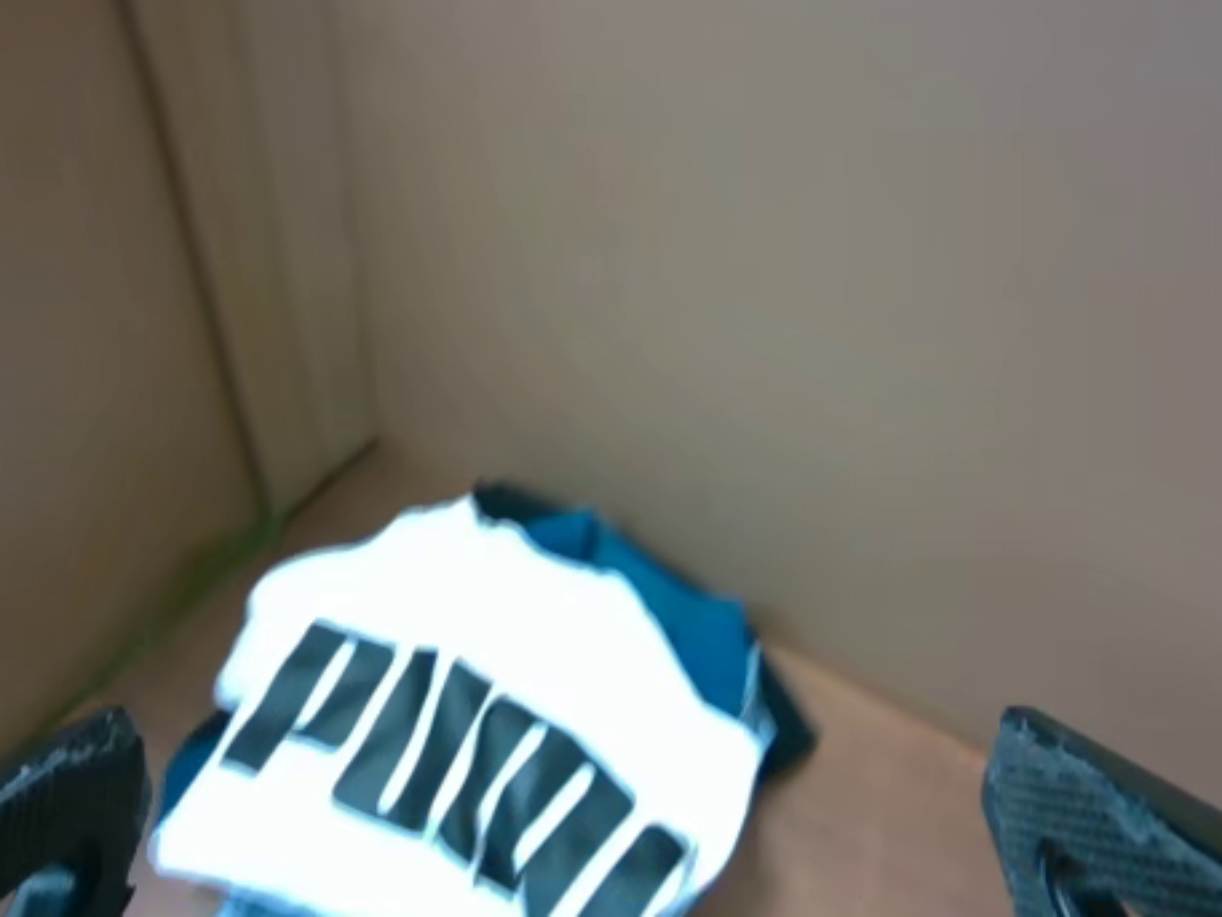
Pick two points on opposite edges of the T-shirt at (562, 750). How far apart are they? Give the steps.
Physical size: about 27.7 cm
Edge pixels: (228, 662), (747, 799)
Apparent size = sqrt((747 - 228)^2 + (799 - 662)^2) = 537 px
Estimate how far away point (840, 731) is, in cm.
55.3
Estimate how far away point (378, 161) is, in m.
0.53
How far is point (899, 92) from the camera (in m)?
0.34
